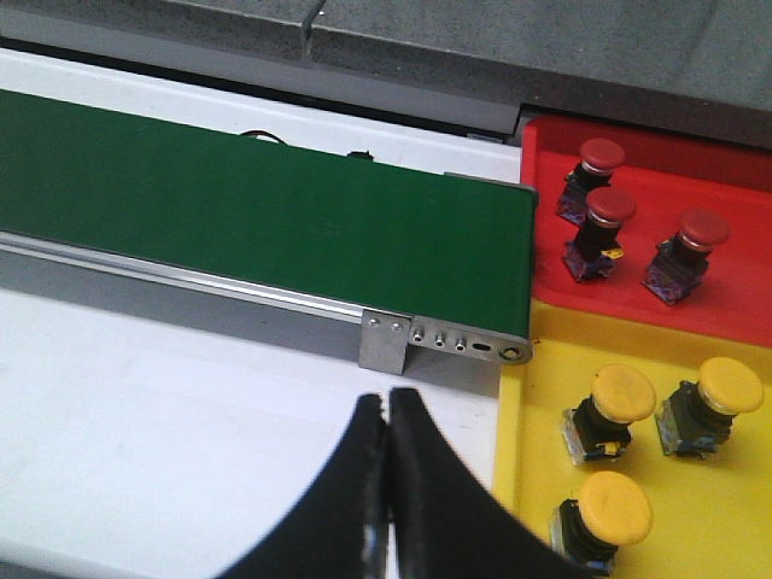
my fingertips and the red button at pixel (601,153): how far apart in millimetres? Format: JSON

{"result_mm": 449}

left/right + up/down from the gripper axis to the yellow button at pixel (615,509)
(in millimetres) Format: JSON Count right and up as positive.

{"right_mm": 116, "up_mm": -151}

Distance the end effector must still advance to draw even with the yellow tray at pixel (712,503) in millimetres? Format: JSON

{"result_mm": 219}

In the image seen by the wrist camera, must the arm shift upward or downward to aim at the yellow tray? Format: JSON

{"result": "down"}

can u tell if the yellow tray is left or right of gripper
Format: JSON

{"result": "right"}

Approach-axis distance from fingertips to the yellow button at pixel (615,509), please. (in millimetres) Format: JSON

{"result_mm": 150}

